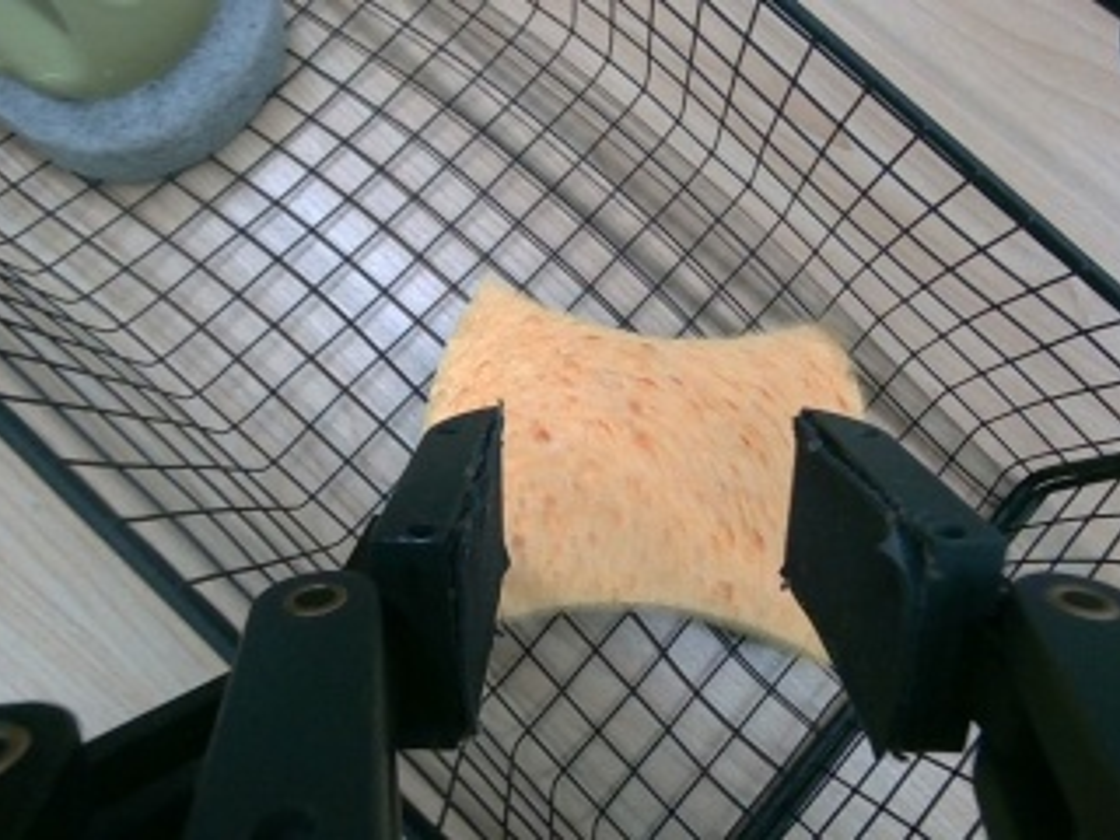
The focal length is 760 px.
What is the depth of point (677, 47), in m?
0.219
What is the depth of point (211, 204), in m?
0.201
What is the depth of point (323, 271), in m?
0.200
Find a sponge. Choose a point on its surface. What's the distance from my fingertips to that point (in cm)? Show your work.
Where the fingertips would meet: pixel (643, 463), depth ≈ 11.2 cm
Sponge: pixel (649, 439), depth ≈ 16.0 cm
Forward = object depth − fingertip depth = 16.0 − 11.2 = 4.8 cm
Right of the fingertips ≈ 0.5 cm
Down from the fingertips ≈ -0.2 cm
Distance = √(forward² + right² + down²) = √(4.8² + 0.5² + (-0.2)²) = 4.8 cm
